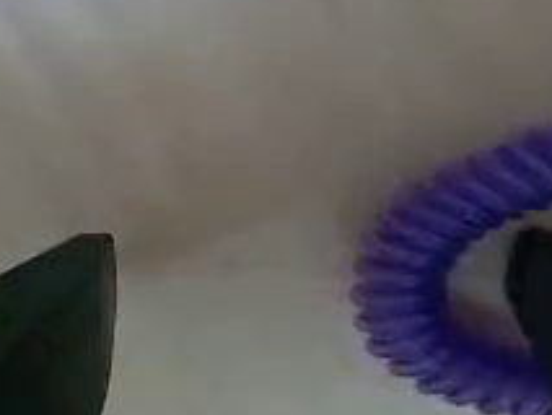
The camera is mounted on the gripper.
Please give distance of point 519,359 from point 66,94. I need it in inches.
It comes to 2.3 in.

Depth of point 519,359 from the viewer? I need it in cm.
Close to 10.0 cm.

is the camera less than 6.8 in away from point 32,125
yep

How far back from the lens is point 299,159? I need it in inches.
Roughly 3.5 in from the viewpoint.

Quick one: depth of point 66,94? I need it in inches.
Looks like 3.4 in.

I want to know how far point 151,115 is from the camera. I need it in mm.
The camera is 86 mm from point 151,115.

